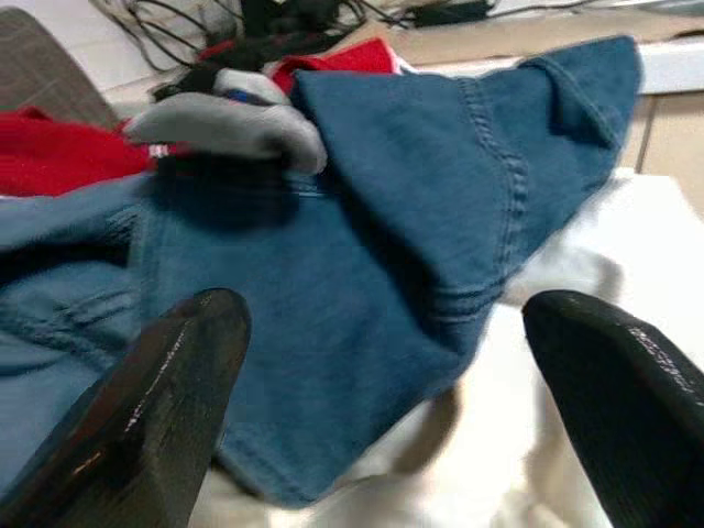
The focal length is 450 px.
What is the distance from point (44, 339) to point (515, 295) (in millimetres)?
176

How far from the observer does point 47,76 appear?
1.369 ft

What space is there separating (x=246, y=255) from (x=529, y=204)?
0.372 feet

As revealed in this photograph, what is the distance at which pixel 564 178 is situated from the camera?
19.1 centimetres

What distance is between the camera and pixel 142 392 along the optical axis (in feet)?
0.199

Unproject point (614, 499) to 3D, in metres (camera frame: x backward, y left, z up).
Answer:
(-0.073, -0.043, -0.039)

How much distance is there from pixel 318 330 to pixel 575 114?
147 millimetres

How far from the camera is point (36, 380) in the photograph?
0.503ft

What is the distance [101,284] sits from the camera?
162 mm

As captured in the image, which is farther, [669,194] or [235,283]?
[669,194]

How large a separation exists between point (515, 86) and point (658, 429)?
0.554 ft

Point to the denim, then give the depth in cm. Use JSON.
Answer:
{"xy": [385, 219], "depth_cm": 16.3}

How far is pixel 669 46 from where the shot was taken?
0.399 metres

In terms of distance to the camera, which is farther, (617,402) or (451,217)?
(451,217)

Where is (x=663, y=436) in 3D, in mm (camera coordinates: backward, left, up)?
(-61, -42, -24)

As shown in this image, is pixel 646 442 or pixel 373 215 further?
pixel 373 215

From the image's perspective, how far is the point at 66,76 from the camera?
437 millimetres

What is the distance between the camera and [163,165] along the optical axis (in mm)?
170
